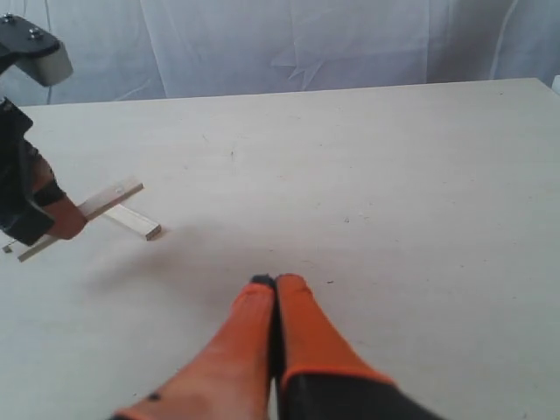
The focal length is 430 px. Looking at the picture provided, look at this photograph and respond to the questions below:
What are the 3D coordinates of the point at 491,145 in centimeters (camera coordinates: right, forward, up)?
(24.6, 50.4, 5.5)

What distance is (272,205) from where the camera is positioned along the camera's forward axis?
439mm

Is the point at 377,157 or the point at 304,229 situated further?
the point at 377,157

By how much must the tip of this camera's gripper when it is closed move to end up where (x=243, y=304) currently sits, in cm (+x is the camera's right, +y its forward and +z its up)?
(-0.7, -2.3, 0.7)

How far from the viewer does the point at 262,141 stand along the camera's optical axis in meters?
0.55

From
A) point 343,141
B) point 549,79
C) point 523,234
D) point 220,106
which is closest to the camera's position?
point 523,234

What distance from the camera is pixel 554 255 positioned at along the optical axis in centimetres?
35.7

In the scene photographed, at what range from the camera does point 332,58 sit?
0.74m

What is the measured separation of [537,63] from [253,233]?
59.9 cm

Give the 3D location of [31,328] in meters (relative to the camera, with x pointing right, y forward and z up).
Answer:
(-0.189, 0.332, -0.104)

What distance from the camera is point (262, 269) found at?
366 millimetres

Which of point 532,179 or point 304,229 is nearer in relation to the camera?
point 304,229

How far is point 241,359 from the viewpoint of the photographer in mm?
76

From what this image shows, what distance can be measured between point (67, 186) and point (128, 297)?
0.681ft

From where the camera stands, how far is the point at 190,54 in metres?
0.76

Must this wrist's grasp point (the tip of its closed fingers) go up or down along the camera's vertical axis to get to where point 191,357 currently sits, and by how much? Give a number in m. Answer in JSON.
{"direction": "down", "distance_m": 0.083}

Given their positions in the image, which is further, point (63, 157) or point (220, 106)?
point (220, 106)

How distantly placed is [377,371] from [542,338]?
0.12 m

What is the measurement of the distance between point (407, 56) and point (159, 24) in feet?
1.38

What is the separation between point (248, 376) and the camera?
0.07 meters

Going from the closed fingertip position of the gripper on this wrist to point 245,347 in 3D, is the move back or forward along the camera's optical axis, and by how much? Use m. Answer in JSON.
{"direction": "back", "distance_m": 0.041}

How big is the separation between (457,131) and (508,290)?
258 mm

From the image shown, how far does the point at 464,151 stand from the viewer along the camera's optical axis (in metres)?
0.50

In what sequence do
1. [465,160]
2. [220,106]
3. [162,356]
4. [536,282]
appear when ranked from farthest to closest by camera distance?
[220,106] → [465,160] → [536,282] → [162,356]

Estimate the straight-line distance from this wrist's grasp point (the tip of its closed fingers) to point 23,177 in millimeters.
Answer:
210

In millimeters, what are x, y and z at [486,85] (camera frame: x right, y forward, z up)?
(307, 643, 159)

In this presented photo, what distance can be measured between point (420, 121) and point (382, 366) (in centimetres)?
36.5
